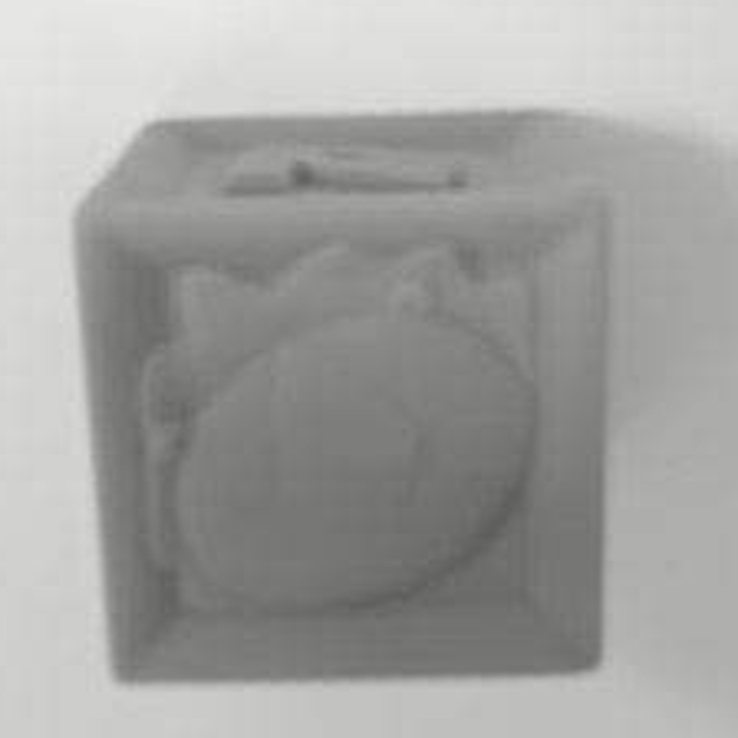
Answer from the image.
the grey cube width, estimated: 5.3 cm
